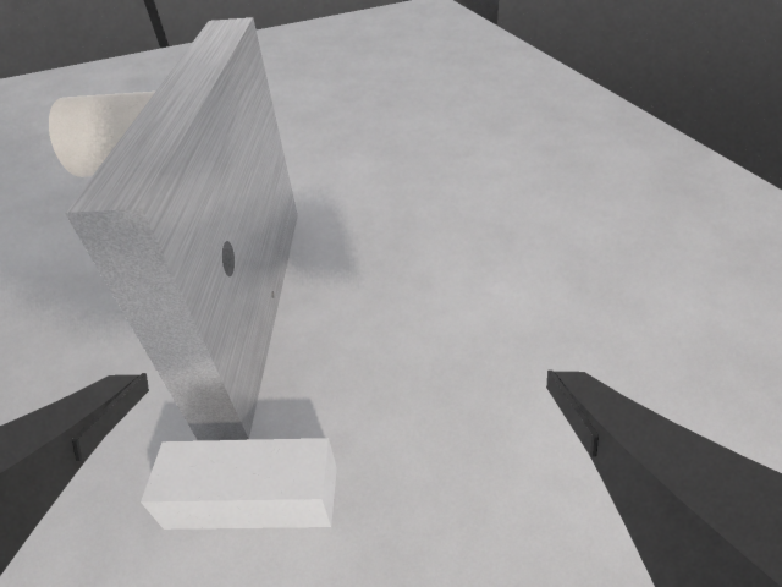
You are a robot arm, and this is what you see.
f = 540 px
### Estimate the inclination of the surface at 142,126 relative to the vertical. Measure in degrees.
90

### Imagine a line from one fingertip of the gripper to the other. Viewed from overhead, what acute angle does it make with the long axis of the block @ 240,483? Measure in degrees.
1

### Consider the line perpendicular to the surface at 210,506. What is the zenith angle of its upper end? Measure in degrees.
89

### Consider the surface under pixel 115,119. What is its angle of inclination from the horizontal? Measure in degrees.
42

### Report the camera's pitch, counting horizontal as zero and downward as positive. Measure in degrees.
44

